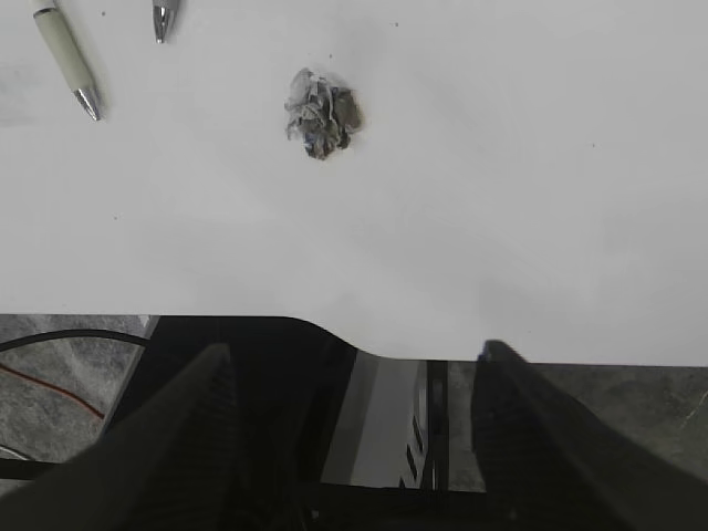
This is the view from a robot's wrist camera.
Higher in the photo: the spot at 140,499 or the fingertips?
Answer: the fingertips
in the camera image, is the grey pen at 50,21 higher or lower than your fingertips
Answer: higher
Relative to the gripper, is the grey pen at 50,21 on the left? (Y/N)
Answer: Y
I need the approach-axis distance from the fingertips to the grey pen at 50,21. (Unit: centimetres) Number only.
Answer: 19.1
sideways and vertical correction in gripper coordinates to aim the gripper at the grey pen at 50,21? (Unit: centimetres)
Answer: left 14.2, up 6.2
